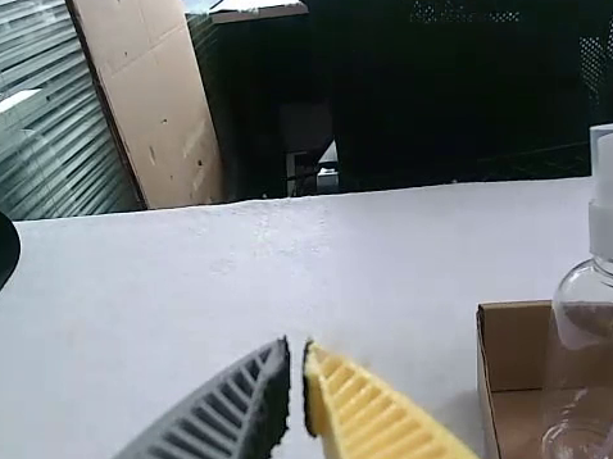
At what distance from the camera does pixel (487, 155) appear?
Approximately 64.3cm.
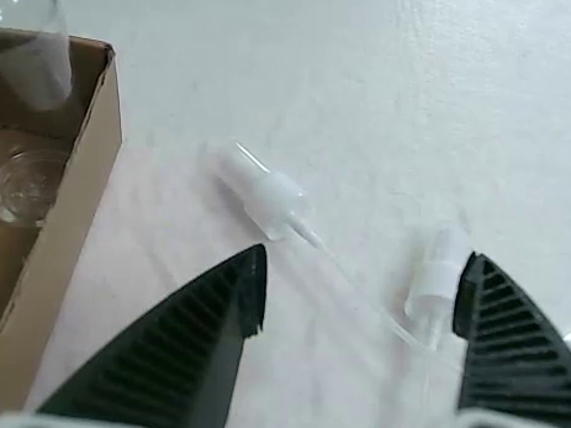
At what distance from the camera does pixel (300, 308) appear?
Approximately 21.1cm.
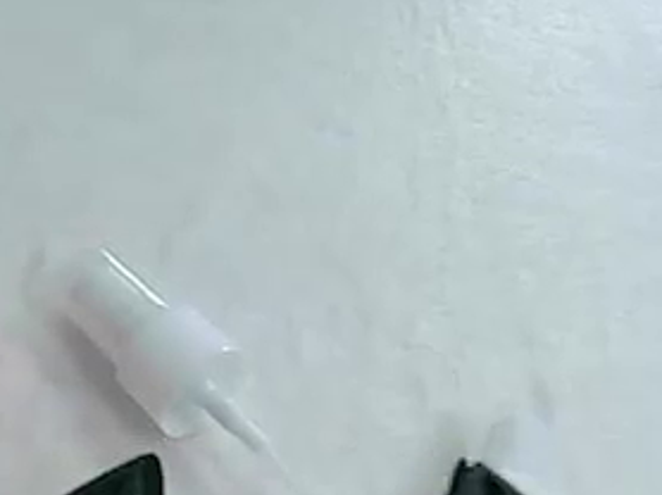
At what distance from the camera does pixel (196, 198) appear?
Approximately 26.8cm.
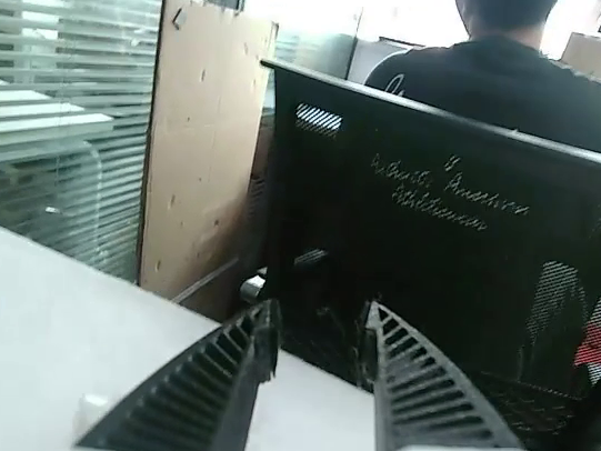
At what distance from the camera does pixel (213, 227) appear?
Approximately 138.2cm.
